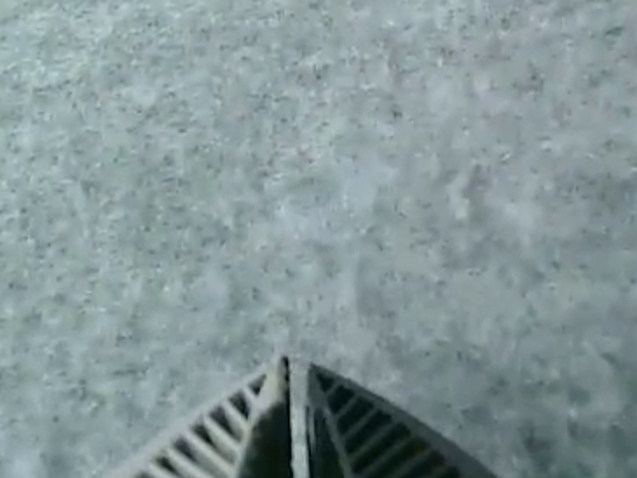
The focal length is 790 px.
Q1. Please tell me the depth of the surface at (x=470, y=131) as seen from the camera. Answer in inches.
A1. 7.5

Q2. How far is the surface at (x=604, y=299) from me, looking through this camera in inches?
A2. 6.7

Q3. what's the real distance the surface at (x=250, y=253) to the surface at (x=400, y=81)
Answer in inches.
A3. 2.3

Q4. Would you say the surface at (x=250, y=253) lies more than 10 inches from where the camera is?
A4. no

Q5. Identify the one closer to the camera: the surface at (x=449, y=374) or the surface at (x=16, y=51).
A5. surface at (x=449, y=374)

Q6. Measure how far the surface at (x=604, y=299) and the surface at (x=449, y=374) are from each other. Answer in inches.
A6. 1.5

